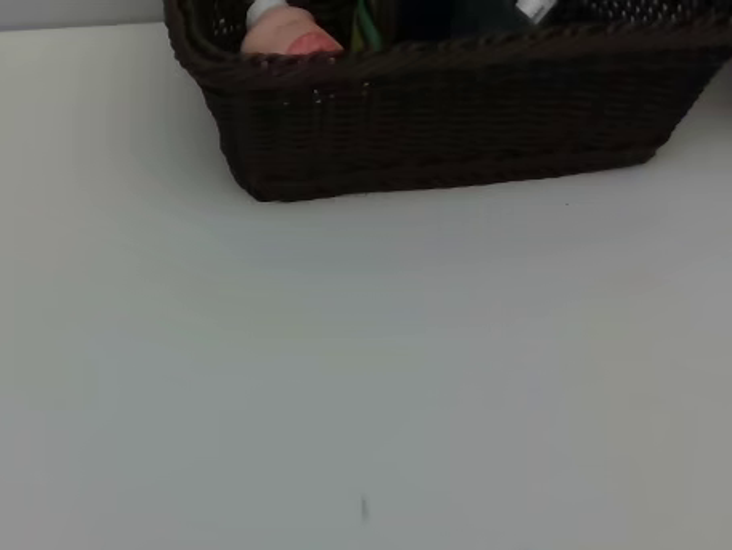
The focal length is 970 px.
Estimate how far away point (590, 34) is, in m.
0.421
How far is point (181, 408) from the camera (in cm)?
43.8
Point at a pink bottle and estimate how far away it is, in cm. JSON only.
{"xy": [284, 28], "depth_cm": 49.1}
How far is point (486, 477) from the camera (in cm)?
41.5
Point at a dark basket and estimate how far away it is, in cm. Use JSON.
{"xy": [430, 129], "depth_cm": 47.2}
